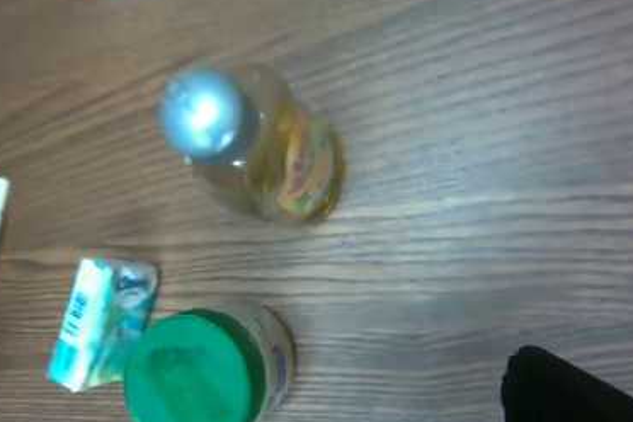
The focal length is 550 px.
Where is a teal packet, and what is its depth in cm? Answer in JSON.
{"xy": [113, 298], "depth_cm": 31.9}
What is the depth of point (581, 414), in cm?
7.5
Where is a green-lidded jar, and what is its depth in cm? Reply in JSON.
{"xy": [210, 364], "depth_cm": 25.4}
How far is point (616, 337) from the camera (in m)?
0.272
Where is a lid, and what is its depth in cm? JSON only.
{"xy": [203, 97], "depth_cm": 18.4}
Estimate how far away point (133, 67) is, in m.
0.393
